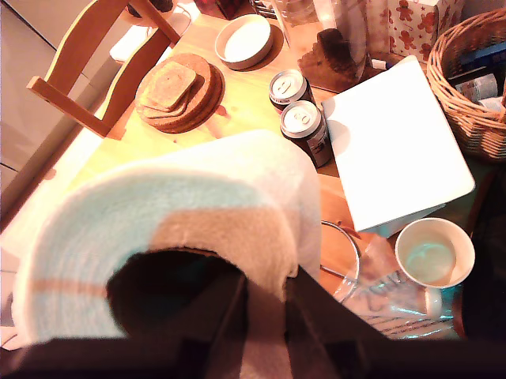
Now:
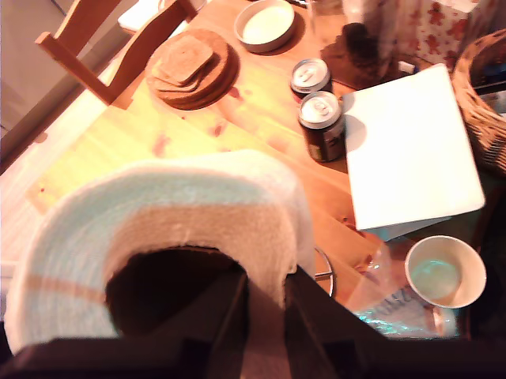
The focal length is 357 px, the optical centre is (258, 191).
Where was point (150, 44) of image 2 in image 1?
[137, 74]
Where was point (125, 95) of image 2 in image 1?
[118, 126]
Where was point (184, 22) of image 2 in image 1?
[169, 48]
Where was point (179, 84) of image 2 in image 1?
[167, 110]
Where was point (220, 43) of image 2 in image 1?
[202, 65]
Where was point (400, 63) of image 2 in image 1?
[372, 61]
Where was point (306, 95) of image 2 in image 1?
[286, 106]
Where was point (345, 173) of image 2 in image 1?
[337, 176]
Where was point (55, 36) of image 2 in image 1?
[45, 79]
